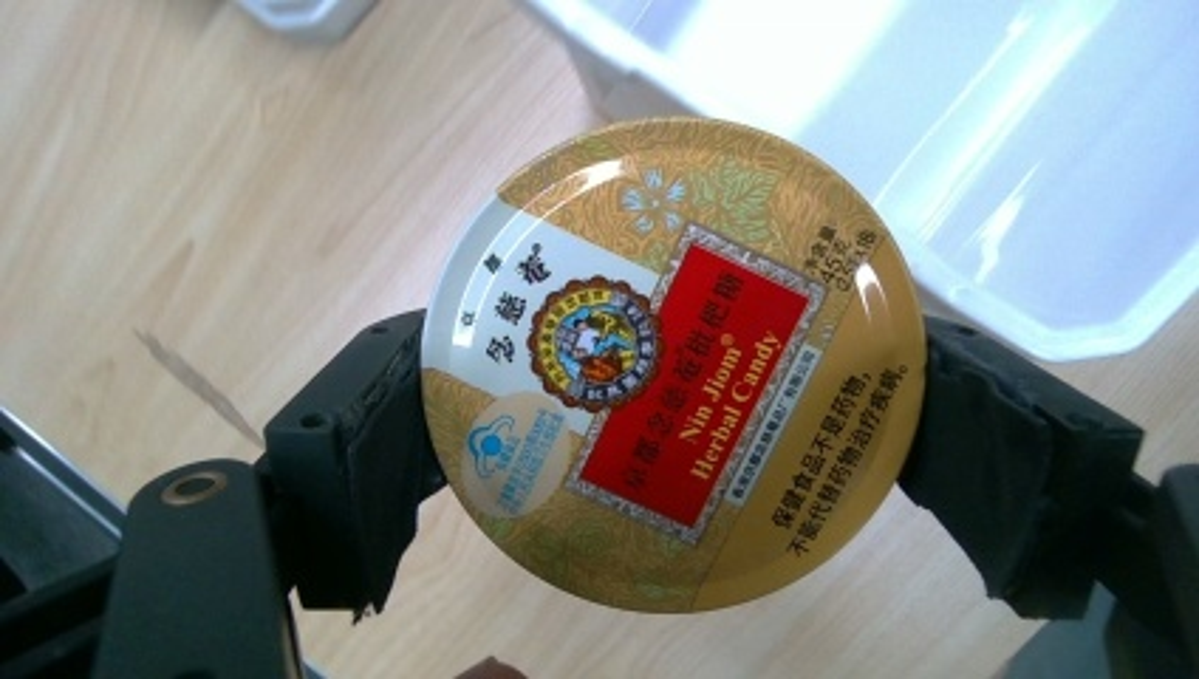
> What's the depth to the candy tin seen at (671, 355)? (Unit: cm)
8.3 centimeters.
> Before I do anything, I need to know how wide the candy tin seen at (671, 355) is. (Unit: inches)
2.7 inches.
